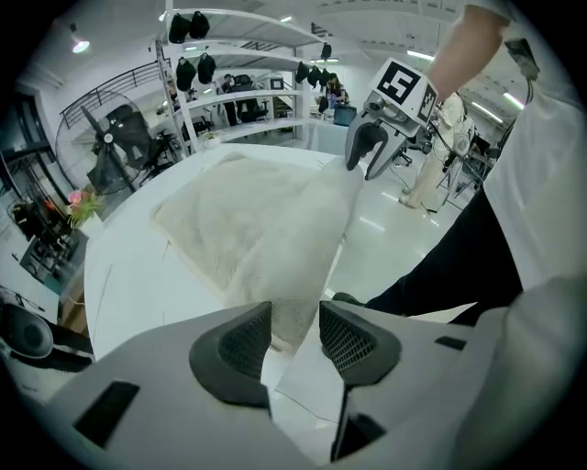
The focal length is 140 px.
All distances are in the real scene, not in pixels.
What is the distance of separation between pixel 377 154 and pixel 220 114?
296.9cm

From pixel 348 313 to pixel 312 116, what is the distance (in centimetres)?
305.0

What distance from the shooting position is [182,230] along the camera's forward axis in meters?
0.20

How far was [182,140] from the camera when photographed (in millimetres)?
1153

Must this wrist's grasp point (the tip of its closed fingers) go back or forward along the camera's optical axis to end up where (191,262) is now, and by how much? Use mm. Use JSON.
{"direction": "forward", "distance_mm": 53}

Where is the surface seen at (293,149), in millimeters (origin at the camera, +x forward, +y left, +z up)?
(423, 0, 286)

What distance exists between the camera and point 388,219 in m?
1.28

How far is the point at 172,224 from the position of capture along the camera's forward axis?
0.21 metres

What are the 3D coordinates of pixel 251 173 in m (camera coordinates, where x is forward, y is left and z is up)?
(0.314, 0.103, 0.147)

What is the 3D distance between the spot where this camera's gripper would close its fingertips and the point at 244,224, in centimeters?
14.3

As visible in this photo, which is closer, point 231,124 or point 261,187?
point 261,187

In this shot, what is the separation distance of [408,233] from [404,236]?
0.256 ft

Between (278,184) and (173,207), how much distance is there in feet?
0.78

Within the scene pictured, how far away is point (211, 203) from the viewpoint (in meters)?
0.25

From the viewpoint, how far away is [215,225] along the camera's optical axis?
0.678 feet

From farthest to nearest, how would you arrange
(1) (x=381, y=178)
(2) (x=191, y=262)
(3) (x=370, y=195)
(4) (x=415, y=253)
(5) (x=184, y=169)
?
(1) (x=381, y=178) → (3) (x=370, y=195) → (4) (x=415, y=253) → (5) (x=184, y=169) → (2) (x=191, y=262)

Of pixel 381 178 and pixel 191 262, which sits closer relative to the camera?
pixel 191 262

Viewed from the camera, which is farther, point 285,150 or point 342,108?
point 342,108

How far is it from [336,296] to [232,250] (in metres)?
0.82

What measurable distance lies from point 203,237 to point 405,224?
1687 millimetres

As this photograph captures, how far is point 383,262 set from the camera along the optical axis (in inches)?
38.80

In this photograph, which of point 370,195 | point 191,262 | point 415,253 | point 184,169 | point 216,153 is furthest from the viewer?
point 370,195

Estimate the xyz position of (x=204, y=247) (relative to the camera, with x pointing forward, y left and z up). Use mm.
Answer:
(179, 128, -19)

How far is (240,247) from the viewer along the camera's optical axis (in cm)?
17.5

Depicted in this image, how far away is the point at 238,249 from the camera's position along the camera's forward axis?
17.4 centimetres

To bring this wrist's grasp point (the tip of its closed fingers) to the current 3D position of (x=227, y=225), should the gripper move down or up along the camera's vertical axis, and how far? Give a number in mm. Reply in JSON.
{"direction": "up", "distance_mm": 67}

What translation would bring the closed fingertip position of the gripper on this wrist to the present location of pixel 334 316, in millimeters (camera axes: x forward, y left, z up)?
(-19, -22, -7)
